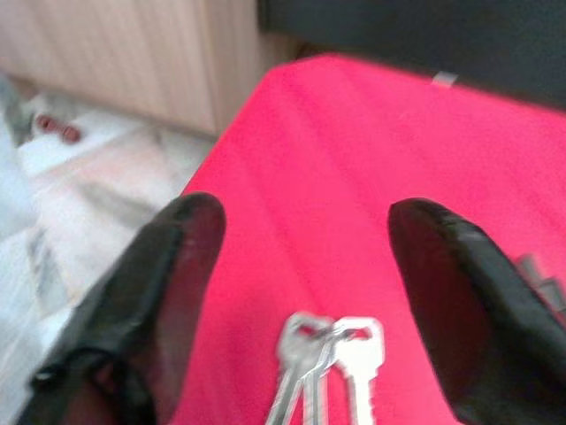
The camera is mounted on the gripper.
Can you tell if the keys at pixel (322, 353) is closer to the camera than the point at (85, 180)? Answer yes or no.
yes
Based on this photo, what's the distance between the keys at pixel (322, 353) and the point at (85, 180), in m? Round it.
0.74 m
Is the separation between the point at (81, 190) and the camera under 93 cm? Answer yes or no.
yes
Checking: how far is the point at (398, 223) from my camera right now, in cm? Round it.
10 cm
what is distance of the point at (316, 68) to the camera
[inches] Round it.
10 in
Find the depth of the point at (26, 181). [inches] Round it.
29 in
